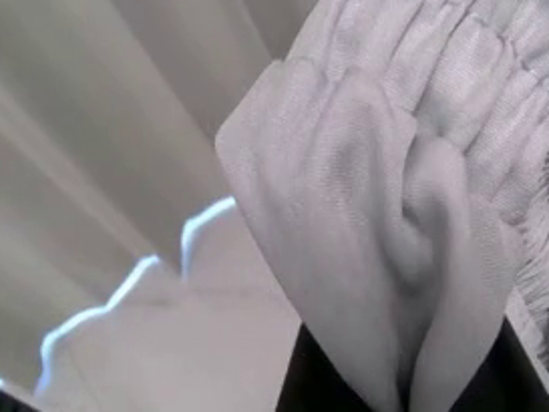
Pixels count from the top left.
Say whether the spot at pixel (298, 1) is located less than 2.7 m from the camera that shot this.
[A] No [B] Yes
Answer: [B]
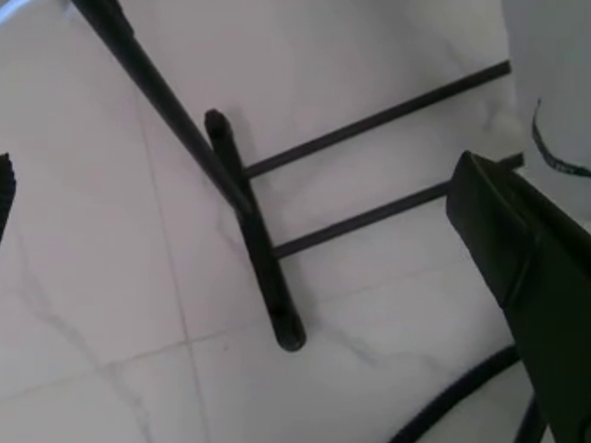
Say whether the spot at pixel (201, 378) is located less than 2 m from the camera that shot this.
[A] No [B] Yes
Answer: [B]
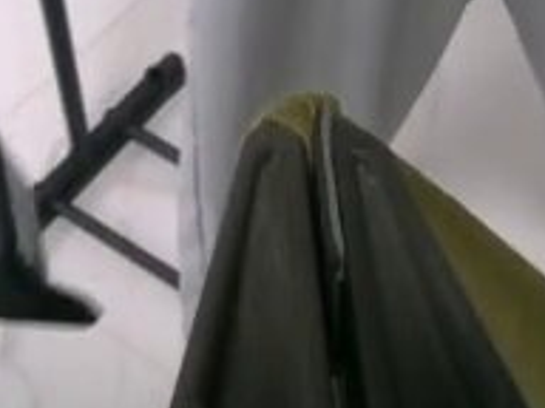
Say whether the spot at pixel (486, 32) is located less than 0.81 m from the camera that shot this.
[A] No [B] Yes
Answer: [A]
